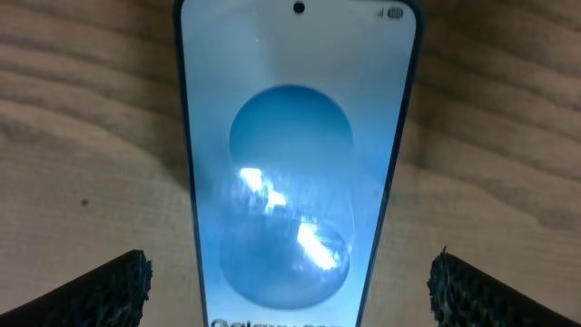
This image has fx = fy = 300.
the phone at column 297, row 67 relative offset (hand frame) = 0.002 m right; 0.058 m up; 0.028 m forward
